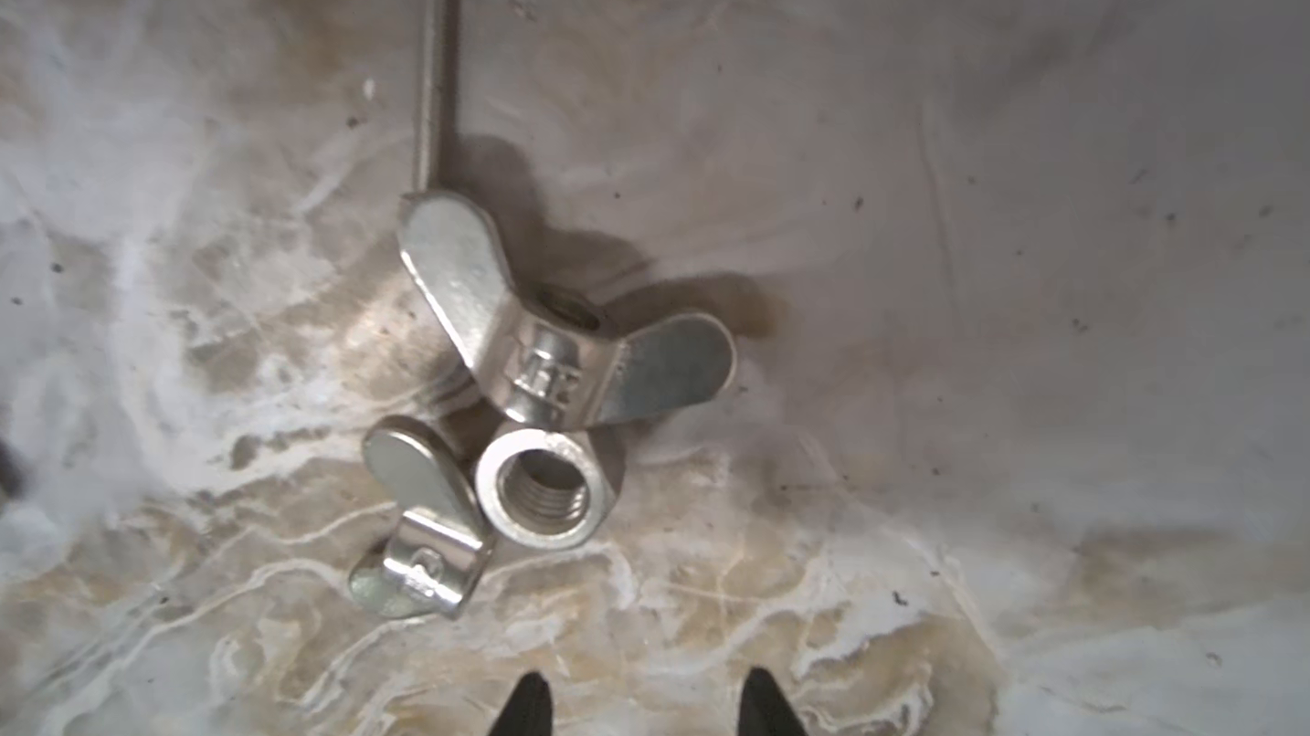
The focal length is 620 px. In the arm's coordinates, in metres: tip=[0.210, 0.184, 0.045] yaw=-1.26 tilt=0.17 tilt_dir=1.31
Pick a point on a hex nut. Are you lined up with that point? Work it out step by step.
Hex nut: at (541, 484)
Going straight down, the gripper lands at: (663, 557)
Offset right in the picture ~ -0.025 m
Offset up in the picture ~ 0.015 m
Picture right, in the arm's axes = (cos(yaw), sin(yaw)) = (cos(-1.26), sin(-1.26)) = (0.306, -0.952)
Picture up, in the arm's axes = (-sin(yaw), cos(yaw)) = (0.952, 0.306)
Move = offset right * picture right + offset up * picture up = -0.025 * (0.306, -0.952) + 0.015 * (0.952, 0.306) = (0.007, 0.028) m
Target = tip + move = (0.210, 0.184) + (0.007, 0.028) = (0.217, 0.212) m
Length of the move = sqrt(0.007**2 + 0.028**2) = 0.029 m
Lined up (within 0.02 m)? 0.029 >= 0.02, so no
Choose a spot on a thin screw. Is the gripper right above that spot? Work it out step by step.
Thin screw: at (441, 68)
Going straight down, the gripper lands at: (663, 557)
Offset right in the picture ~ -0.036 m
Offset up in the picture ~ 0.085 m
Picture right, in the arm's axes = (cos(yaw), sin(yaw)) = (cos(-1.26), sin(-1.26)) = (0.306, -0.952)
Picture up, in the arm's axes = (-sin(yaw), cos(yaw)) = (0.952, 0.306)
Move = offset right * picture right + offset up * picture up = -0.036 * (0.306, -0.952) + 0.085 * (0.952, 0.306) = (0.070, 0.060) m
Target = tip + move = (0.210, 0.184) + (0.070, 0.060) = (0.280, 0.244) m
Length of the move = sqrt(0.070**2 + 0.060**2) = 0.092 m
Lined up (within 0.02 m)? 0.092 >= 0.02, so no
